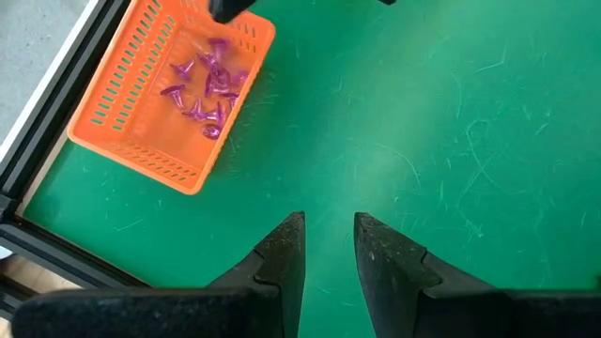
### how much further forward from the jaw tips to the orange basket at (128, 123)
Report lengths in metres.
0.184 metres

